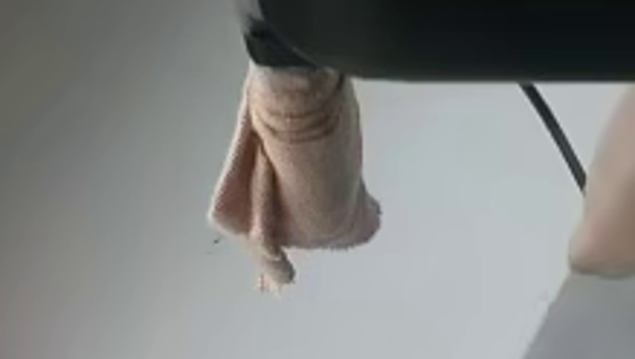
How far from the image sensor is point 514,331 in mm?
1028

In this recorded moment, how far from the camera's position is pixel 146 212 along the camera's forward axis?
1488mm

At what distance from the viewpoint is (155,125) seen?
161.0 centimetres

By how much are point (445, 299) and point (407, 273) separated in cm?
7.3

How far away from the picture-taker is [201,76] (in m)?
1.625

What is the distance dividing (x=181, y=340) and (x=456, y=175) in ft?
1.504

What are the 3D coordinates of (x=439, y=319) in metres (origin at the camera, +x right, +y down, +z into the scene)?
(0.151, 0.176, 1.091)

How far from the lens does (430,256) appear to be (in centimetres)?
114.7

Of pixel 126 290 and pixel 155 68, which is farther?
pixel 155 68

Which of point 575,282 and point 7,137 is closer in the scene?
point 575,282

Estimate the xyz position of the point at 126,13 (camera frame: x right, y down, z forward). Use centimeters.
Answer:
(-39.0, -34.4, 187.8)

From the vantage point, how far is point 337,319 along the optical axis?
3.845 feet

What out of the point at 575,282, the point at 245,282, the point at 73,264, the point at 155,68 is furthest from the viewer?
the point at 155,68

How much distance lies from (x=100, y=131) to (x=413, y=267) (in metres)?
0.768

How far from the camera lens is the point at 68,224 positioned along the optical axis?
1567mm

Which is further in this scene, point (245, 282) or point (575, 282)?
point (245, 282)

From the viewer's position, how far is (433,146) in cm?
124.5

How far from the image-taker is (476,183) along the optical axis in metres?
1.168

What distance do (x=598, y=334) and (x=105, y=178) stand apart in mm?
1421

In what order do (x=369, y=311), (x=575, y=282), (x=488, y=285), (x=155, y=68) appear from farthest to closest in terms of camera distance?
1. (x=155, y=68)
2. (x=369, y=311)
3. (x=488, y=285)
4. (x=575, y=282)

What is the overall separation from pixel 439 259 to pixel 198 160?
0.520 meters

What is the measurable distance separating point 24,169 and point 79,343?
0.466m

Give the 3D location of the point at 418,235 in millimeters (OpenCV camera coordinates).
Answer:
(135, 76, 1175)
